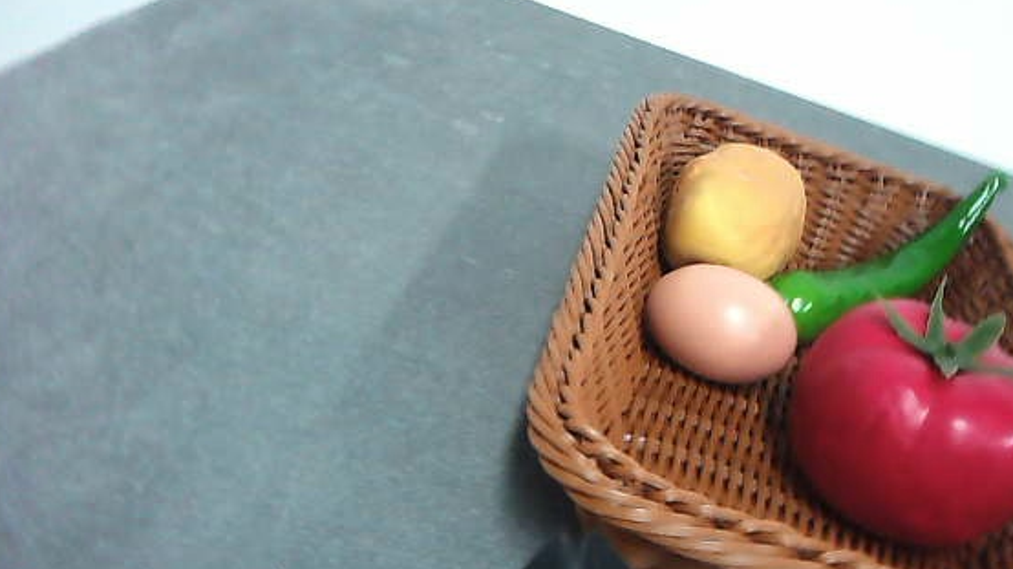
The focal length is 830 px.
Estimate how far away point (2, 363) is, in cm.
25.2
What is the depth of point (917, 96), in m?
0.681
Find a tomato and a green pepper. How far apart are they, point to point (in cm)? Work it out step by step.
Tomato: pixel (931, 458), depth ≈ 25.4 cm
Green pepper: pixel (821, 297), depth ≈ 35.6 cm
Gap in the image plane ≈ 5.7 cm
Depth gap = 35.6 - 25.4 = 10.2 cm
Total distance = √(gap in the image plane² + depth gap²) = √(5.7² + 10.2²) = 11.7 cm
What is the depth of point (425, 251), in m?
0.365
